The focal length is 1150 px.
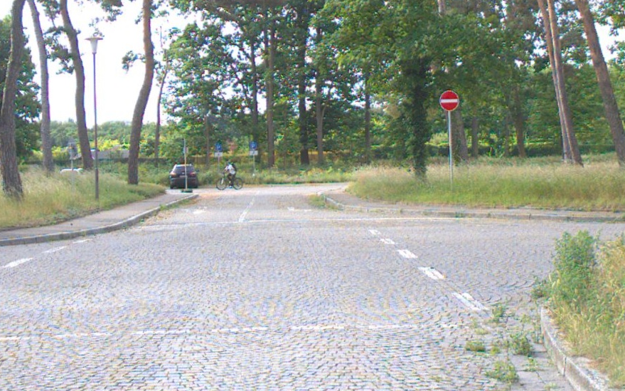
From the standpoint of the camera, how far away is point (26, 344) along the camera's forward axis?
9.95 meters

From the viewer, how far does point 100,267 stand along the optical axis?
17223mm

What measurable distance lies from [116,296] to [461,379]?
610 centimetres

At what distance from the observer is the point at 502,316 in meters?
10.8

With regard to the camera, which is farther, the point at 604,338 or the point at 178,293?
the point at 178,293

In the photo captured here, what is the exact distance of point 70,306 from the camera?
1259 cm

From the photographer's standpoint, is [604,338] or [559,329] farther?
[559,329]

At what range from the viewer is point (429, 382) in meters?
8.00

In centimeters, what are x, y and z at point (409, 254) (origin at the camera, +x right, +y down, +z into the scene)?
(151, 87, 1789)

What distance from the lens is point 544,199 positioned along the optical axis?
31.5 metres

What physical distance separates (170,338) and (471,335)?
2.63 metres

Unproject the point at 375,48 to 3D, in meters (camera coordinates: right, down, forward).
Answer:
(2.28, -5.04, 41.04)

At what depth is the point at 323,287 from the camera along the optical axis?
44.9 ft

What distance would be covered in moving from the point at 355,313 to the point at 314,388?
3.59 m

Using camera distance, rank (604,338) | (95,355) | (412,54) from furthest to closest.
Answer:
(412,54), (95,355), (604,338)

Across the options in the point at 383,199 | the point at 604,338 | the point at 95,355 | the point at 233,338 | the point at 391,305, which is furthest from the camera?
the point at 383,199

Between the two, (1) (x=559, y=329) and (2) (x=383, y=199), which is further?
(2) (x=383, y=199)

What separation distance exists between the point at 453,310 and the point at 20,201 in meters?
23.6

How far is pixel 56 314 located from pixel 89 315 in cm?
41

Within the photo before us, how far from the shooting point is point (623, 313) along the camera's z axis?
809cm

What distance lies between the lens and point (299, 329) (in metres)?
10.4

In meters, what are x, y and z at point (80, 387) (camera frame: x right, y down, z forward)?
(-1.61, 1.27, 8.03)

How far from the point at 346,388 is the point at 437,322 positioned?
3.06 m
